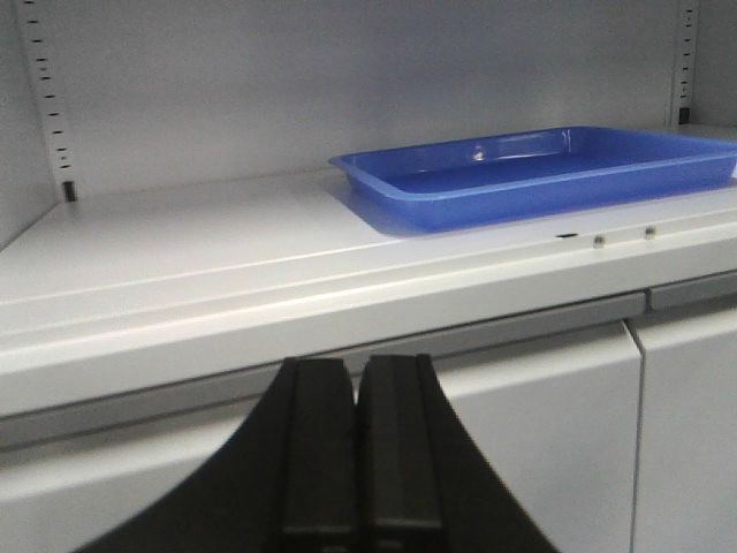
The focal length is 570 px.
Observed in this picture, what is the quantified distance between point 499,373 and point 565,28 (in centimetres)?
60.7

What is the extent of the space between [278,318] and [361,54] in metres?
0.506

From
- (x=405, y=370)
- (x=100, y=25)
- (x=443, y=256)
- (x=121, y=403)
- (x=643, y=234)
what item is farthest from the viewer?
(x=100, y=25)

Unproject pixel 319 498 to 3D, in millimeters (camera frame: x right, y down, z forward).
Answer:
(-5, 31, 73)

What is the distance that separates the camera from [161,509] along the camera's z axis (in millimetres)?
68

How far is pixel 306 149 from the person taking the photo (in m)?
0.744

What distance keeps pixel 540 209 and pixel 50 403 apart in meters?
0.356

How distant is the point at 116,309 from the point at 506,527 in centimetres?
31.1

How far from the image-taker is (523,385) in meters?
0.366

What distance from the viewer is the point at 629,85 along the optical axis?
839 mm

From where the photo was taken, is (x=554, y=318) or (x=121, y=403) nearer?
(x=121, y=403)

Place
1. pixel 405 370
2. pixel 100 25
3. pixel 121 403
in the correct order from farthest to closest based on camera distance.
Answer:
pixel 100 25 > pixel 121 403 > pixel 405 370

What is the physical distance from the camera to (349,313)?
0.323 metres

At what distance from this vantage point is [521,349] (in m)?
0.368

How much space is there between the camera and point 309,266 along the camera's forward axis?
14.95 inches

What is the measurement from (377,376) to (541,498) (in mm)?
349

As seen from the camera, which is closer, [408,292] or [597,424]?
[408,292]

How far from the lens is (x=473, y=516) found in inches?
2.73

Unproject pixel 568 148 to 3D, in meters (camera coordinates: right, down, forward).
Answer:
(0.256, -0.124, 0.690)

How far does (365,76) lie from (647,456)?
53.4cm

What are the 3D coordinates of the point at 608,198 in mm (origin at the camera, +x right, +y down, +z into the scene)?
(200, -41, 454)

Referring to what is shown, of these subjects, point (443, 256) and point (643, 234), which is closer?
point (443, 256)

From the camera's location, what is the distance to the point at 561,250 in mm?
381
